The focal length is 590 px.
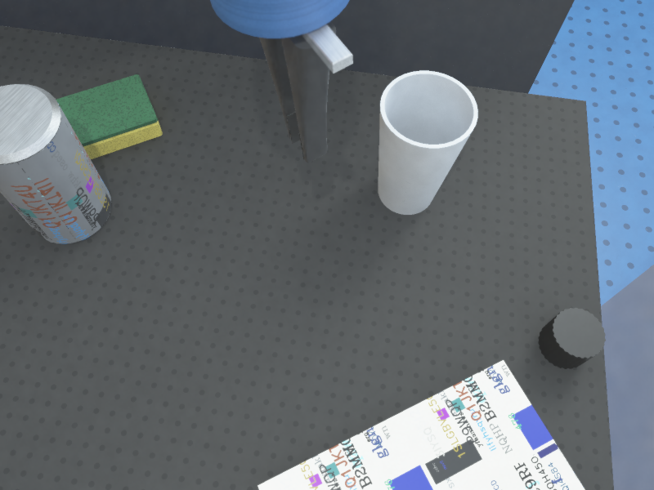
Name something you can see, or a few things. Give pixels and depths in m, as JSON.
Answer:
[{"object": "sponge", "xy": [111, 116], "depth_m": 0.508}, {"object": "cup", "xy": [422, 121], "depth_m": 0.470}, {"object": "can", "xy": [48, 168], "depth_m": 0.396}, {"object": "cap", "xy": [571, 338], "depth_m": 0.426}]

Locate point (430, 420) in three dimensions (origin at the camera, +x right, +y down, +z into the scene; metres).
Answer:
(0.071, 0.121, 0.405)

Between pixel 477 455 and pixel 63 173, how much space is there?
34.3 cm

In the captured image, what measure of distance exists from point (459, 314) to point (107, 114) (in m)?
0.341

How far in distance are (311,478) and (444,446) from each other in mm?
91

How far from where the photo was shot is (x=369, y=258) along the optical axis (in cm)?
48.4

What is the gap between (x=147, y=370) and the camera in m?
0.437

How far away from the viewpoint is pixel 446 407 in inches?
16.11

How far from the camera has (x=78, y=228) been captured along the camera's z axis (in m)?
0.463

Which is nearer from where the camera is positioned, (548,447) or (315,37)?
(315,37)

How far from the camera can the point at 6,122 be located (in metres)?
0.385

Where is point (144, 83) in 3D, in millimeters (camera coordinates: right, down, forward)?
(-173, -153, 559)

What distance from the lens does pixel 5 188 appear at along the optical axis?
1.322 ft

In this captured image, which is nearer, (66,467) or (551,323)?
(66,467)

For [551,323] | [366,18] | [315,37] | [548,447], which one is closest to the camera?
[315,37]

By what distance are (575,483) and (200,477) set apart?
25.2cm

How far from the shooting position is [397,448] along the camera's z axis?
39.6 centimetres

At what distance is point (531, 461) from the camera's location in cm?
39.5
